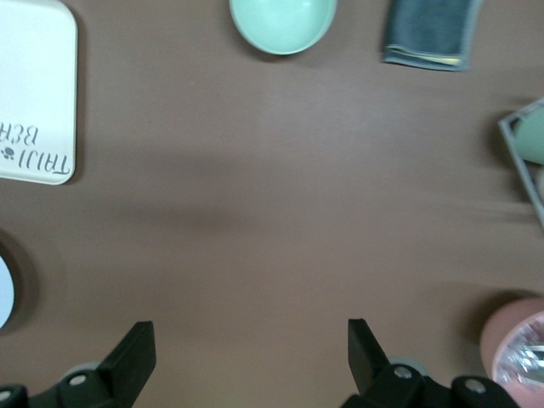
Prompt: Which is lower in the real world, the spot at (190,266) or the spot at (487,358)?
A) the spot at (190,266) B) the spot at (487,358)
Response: A)

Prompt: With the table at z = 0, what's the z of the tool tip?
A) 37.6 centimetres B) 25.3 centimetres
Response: A)

